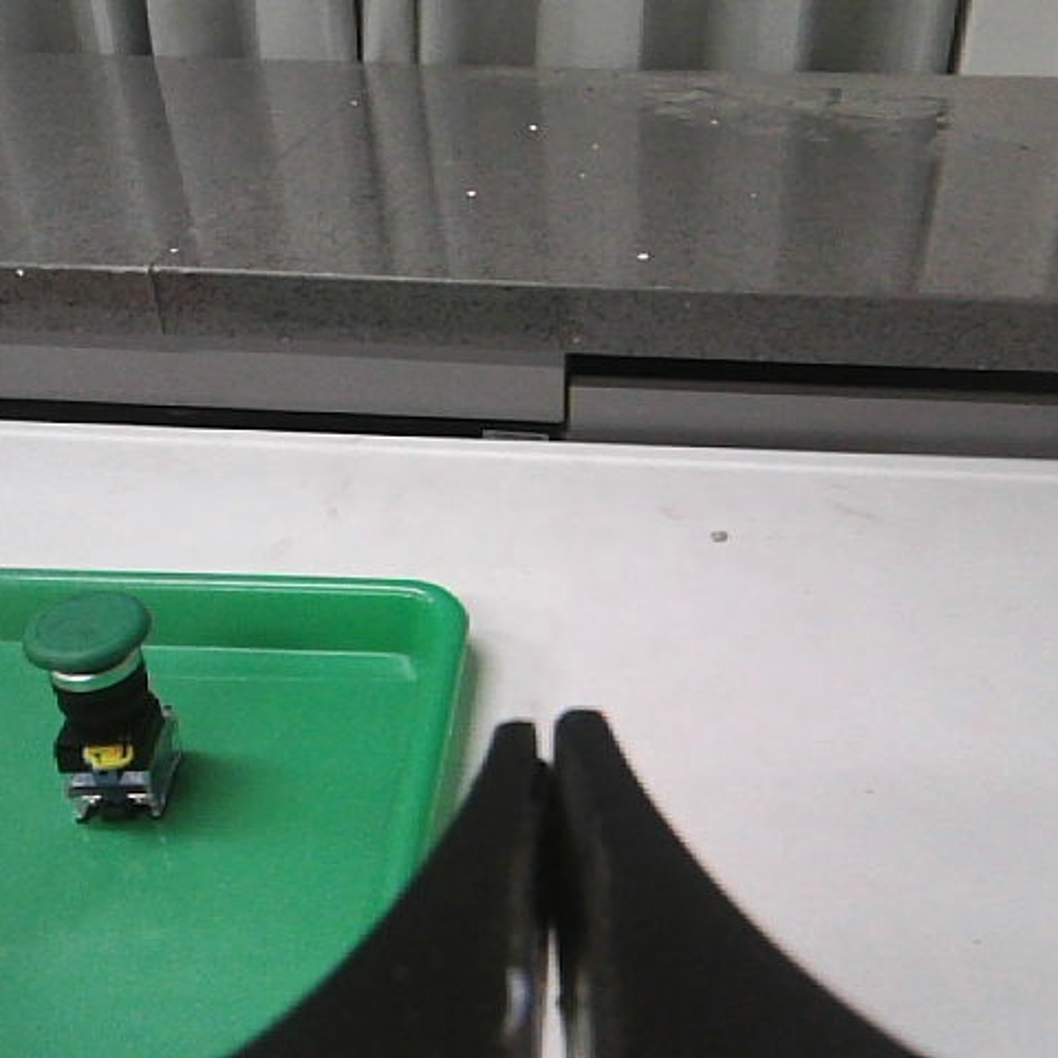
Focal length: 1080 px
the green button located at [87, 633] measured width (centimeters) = 4
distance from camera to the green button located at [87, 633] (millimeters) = 352
